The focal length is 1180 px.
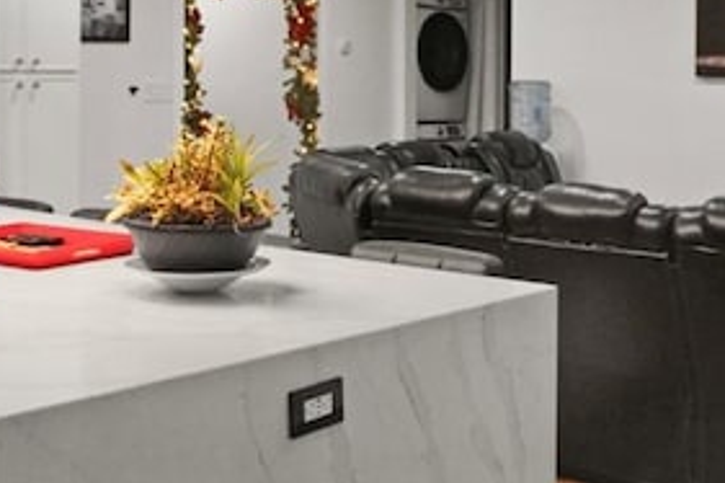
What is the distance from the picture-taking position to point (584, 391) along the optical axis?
389 cm

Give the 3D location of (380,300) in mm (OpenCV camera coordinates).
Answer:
(34, 111, 2267)

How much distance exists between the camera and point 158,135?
25.3ft

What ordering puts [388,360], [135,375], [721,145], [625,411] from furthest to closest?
[721,145] → [625,411] → [388,360] → [135,375]

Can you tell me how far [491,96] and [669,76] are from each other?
258 cm

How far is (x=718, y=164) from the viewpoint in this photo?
25.2 feet

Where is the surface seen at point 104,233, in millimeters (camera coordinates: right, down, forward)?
(-697, -22, 3175)

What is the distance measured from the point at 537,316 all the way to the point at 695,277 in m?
1.33

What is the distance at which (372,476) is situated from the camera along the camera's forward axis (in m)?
2.01

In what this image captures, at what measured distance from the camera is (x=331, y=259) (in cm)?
279

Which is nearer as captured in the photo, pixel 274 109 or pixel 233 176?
pixel 233 176

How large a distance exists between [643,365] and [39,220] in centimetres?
190

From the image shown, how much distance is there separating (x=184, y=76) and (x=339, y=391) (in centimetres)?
616

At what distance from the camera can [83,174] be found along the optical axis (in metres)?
7.28

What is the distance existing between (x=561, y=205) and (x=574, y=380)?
1.89 feet

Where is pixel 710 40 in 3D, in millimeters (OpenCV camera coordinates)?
(2254, -1304, 7567)

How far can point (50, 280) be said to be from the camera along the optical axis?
2518mm

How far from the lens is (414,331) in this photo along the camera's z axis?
2080mm

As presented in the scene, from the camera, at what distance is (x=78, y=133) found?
6.69 metres

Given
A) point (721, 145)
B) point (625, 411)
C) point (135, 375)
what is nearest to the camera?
point (135, 375)

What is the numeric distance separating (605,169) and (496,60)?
2.25 metres

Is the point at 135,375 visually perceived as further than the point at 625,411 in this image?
No

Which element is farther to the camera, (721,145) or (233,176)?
(721,145)
